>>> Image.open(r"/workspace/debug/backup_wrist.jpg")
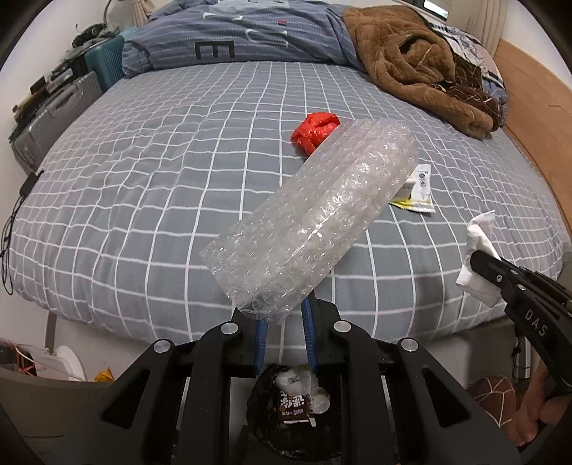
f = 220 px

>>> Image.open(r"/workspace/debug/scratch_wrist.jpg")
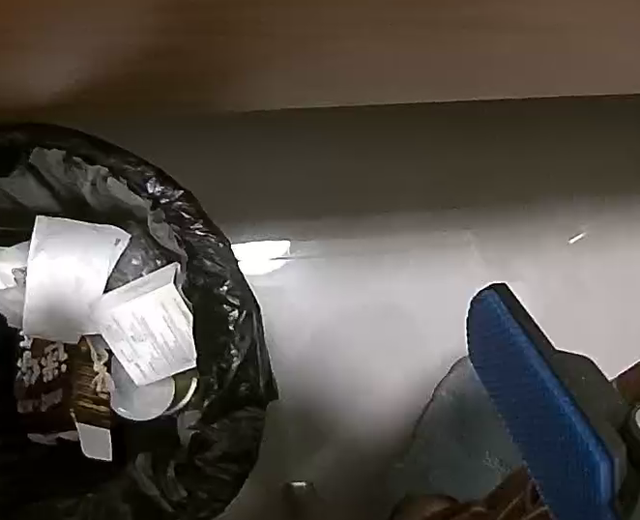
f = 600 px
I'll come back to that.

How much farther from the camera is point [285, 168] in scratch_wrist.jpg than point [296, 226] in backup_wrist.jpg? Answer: 0.490 m.
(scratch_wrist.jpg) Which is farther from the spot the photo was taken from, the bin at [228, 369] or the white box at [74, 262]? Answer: The white box.
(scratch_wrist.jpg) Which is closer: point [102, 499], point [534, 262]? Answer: Point [102, 499].
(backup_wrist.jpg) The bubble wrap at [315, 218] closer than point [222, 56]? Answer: Yes.
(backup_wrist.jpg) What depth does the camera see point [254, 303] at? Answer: 0.080 m.
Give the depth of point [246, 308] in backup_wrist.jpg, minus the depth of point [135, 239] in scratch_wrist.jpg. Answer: -0.373 m.
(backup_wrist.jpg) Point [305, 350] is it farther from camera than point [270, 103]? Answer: No.
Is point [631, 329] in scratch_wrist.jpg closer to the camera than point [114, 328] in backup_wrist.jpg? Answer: No.
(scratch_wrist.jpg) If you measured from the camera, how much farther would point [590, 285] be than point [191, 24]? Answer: 0.391 m.
